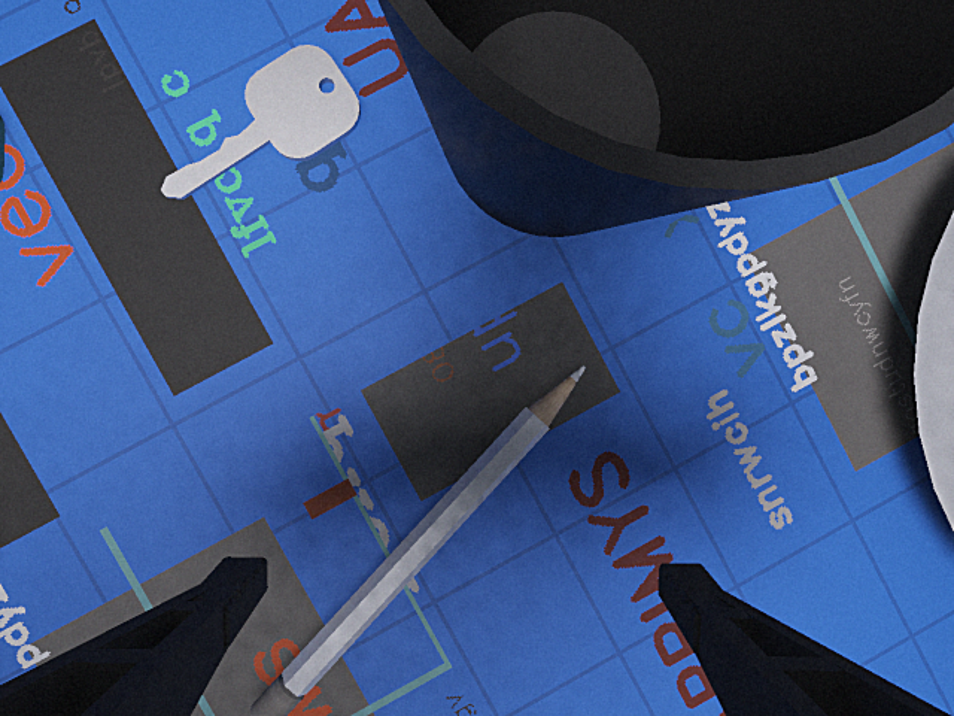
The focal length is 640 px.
Question: How much should the hand move in the plane at right angles to the fingers to point right at the key near (282, 117), in millimetres? A rough figure will do.
Answer: 46 mm to the left; 100 mm up

Question: Give the straight-line distance between the pencil near (412, 554) and the tool tip. (Unit: millimetres) A rough figure will do.
Answer: 36 mm

Question: Distance from the end of the fingers to the cup near (668, 99), please. (Unit: millimetres) A rough figure will do.
Answer: 125 mm

Question: Need the left-right offset of point (66, 306) wrt the fingertips. (Unit: millimetres) A rough figure will do.
Answer: 102 mm to the left

Question: How far laterally do the gripper fingers have to travel to be aligned with point (193, 57), in millimetres? A rough figure will do.
Answer: 69 mm to the left

Question: Looking at the gripper, is point (257, 473) off to its left or its right?
Answer: left

Question: Tell me how much farther the gripper must advance to line up with point (257, 473). (Unit: millimetres) A rough figure will do.
Answer: 40 mm

